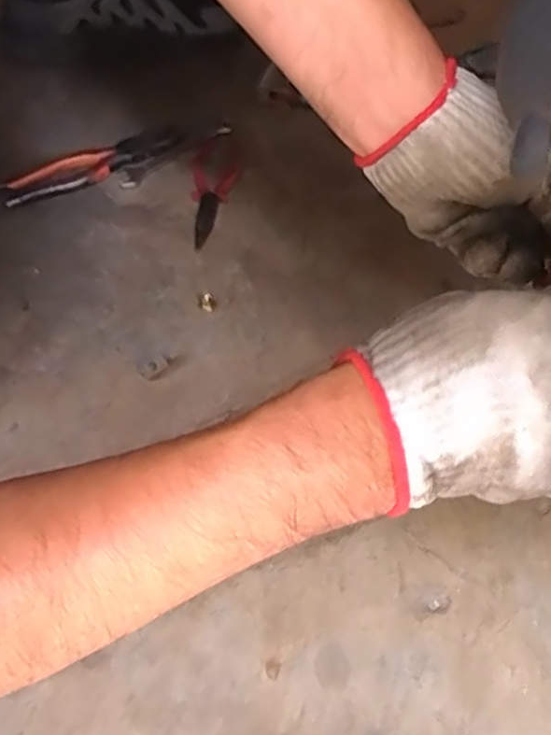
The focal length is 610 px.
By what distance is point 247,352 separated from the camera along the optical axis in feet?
1.605

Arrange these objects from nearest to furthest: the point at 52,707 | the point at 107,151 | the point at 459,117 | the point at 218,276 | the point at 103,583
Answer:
the point at 103,583 < the point at 459,117 < the point at 52,707 < the point at 218,276 < the point at 107,151

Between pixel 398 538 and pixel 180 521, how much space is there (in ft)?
0.704

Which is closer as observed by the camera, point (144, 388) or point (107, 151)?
point (144, 388)

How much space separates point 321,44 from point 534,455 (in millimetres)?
213

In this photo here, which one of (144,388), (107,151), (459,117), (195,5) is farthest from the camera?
(195,5)

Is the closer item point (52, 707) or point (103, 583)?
point (103, 583)

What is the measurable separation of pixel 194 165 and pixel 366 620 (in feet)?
1.531

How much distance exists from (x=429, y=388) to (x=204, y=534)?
0.097 meters

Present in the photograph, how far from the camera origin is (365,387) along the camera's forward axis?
23.1cm

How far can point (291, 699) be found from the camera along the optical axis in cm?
34.1

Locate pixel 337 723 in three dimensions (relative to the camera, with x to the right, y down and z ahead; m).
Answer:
(0.034, 0.194, 0.333)

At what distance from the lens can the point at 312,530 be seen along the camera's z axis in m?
0.225

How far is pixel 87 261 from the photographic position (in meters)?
0.558

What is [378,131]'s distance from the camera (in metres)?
0.302

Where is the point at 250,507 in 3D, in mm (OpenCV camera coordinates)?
(-9, 50, 218)

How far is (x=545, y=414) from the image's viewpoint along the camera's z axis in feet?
0.736

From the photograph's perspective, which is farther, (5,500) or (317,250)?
(317,250)

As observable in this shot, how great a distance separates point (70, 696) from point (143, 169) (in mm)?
477

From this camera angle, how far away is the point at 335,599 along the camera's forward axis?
0.370 metres

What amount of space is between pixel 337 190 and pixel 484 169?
326mm

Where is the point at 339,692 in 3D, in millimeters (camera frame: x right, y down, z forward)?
(36, 182, 342)

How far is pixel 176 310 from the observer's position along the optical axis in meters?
0.518
